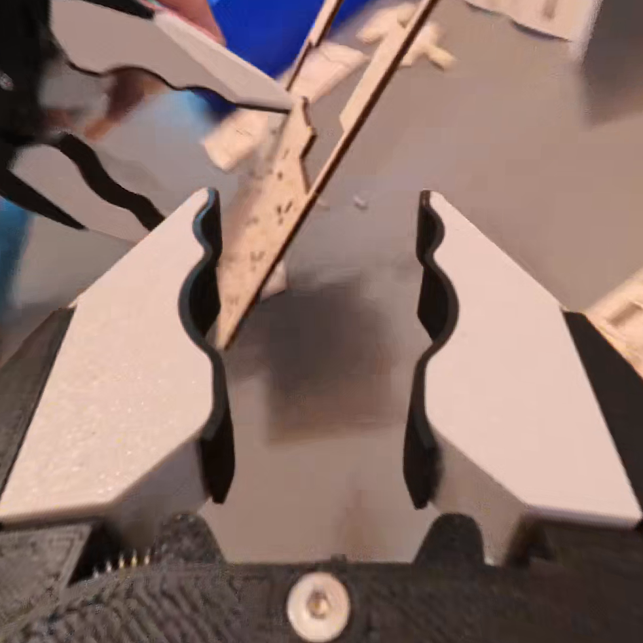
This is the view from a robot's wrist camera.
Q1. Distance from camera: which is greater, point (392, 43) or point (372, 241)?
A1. point (372, 241)

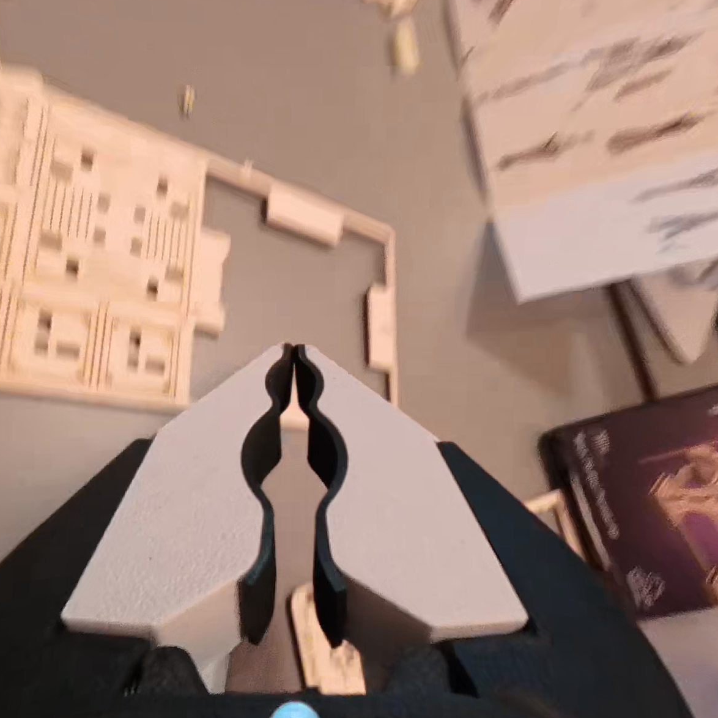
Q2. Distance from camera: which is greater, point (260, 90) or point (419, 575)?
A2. point (260, 90)

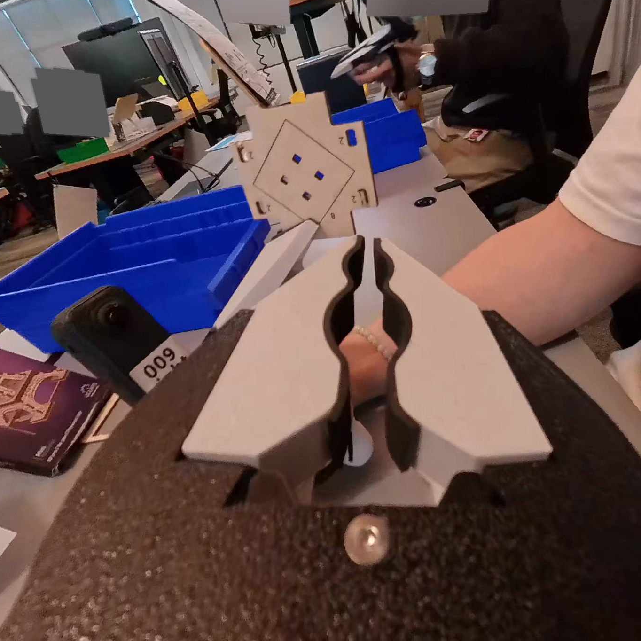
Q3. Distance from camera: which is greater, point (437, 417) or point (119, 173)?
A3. point (119, 173)

